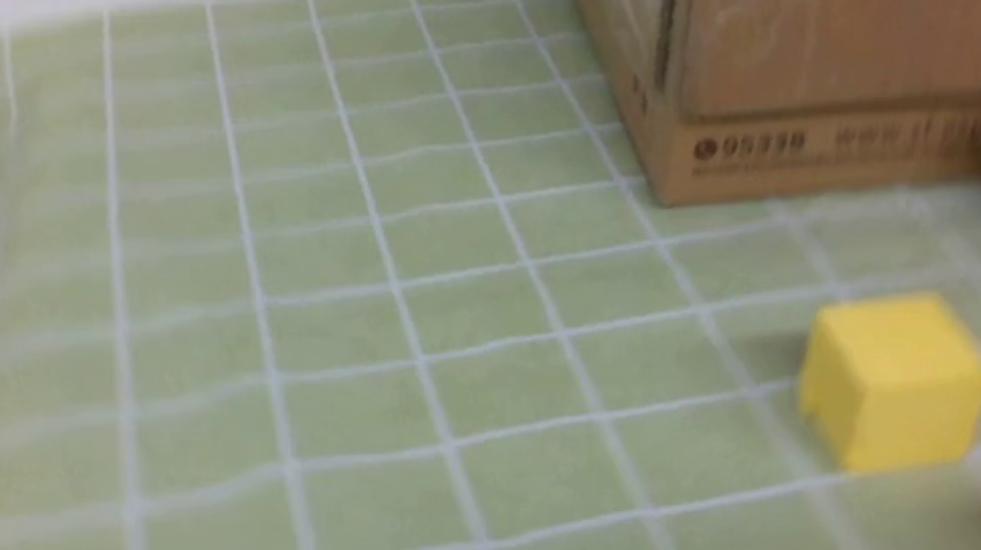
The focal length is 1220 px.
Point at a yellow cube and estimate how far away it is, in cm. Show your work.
Position in the image: (892, 378)
Endpoints: (883, 299), (906, 468)
Apparent size = sqrt((906 - 883)**2 + (468 - 299)**2) = 171 px
Physical size ~ 5.1 cm
Depth = focal length * physical size / apparent size = 1220 * 5.1 / 171 = 36.4 cm
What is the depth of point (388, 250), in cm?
46.8
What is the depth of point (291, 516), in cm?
36.7
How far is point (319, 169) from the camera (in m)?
0.51
